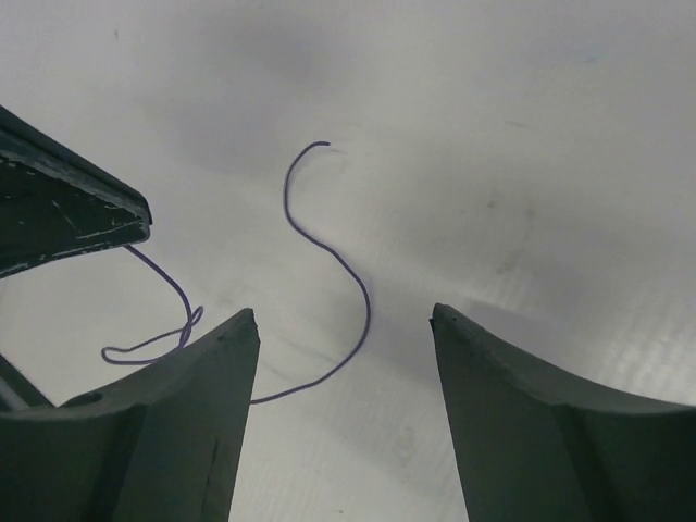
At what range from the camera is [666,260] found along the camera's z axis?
15.7 centimetres

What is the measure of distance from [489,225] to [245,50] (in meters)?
0.182

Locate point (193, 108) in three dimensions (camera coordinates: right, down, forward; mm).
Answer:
(-100, -102, 271)

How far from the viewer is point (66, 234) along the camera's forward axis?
0.425 feet

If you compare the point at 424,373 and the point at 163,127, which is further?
the point at 163,127

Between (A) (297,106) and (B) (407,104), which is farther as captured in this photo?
(A) (297,106)

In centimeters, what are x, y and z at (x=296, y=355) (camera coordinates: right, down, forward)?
(-2.8, 4.6, 22.3)

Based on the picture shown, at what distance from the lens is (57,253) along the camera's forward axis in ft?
0.433

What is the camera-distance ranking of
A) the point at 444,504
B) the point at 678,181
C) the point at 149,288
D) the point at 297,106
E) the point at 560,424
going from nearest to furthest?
the point at 560,424 → the point at 678,181 → the point at 444,504 → the point at 297,106 → the point at 149,288

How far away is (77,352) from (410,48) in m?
0.297

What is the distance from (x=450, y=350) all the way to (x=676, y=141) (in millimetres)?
122

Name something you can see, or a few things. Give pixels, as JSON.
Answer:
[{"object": "cable", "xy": [359, 282]}]

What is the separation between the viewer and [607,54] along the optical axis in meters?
0.171

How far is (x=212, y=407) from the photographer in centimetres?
9.9

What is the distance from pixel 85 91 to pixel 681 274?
0.392 meters

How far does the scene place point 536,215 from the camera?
0.583 ft

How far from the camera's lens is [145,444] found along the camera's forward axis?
67 mm

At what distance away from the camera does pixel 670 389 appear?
153 mm
